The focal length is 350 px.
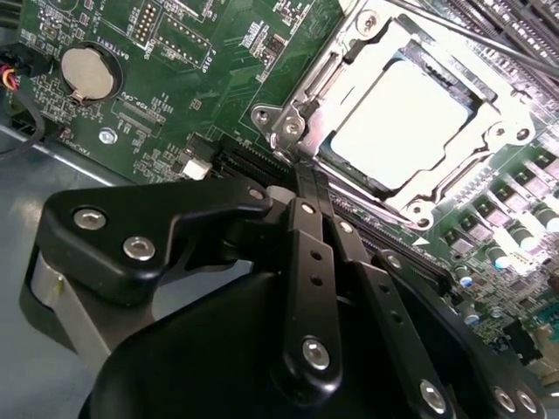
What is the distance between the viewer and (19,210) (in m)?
0.151

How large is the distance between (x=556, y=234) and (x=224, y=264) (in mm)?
167

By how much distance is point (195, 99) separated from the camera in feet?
0.469

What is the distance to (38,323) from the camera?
8.0cm

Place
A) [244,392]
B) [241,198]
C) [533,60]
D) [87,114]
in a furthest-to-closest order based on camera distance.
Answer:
[87,114] > [533,60] > [241,198] > [244,392]

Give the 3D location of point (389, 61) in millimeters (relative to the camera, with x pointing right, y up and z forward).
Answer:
(41, 53, 125)

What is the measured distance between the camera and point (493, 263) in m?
0.175

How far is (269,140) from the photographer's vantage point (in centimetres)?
14.7

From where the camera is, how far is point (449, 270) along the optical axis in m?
0.187

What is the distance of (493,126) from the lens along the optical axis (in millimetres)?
136

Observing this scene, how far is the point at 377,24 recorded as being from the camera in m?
0.120

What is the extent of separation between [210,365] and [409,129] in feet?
0.380

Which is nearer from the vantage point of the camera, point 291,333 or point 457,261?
point 291,333

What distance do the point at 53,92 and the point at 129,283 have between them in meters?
0.120

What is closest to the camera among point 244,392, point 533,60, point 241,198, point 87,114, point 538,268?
point 244,392

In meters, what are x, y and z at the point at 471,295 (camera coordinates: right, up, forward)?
(0.111, -0.050, 0.197)

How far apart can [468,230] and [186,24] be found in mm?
152

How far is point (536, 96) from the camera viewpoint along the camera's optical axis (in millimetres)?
134

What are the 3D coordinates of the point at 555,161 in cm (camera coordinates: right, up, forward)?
(11.7, 1.9, 14.4)

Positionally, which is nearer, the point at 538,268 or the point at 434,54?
the point at 434,54

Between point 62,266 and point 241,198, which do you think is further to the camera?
point 241,198

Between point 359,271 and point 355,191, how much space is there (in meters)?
0.070

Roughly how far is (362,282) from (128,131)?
120 millimetres
